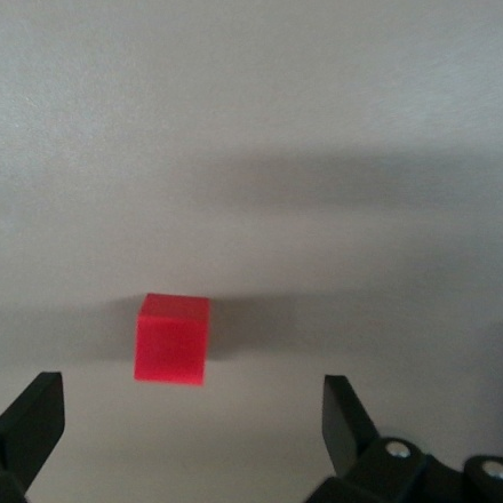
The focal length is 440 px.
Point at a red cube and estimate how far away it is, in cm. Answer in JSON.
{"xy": [172, 341], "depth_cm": 19.5}
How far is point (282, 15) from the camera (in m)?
0.211
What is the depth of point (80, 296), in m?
0.237
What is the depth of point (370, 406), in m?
0.240
